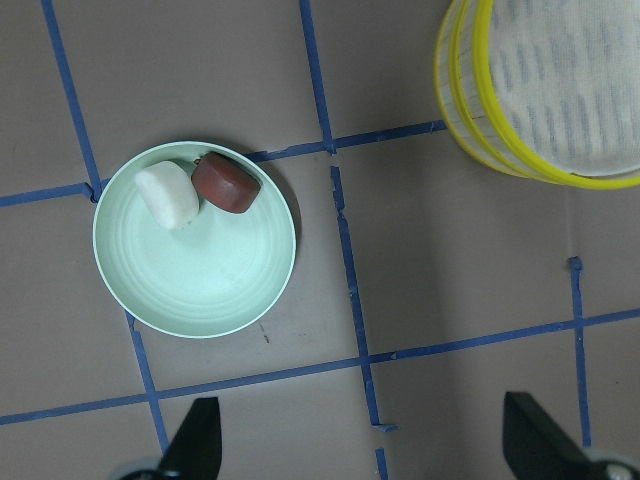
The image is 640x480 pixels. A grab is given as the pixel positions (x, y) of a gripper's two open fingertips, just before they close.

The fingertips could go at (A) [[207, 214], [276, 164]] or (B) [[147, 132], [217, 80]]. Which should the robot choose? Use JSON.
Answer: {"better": "A", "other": "misses"}

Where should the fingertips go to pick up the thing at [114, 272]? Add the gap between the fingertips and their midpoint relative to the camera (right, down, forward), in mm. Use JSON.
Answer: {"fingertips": [[153, 145], [192, 227]], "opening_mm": 90, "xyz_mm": [-153, -52, 468]}

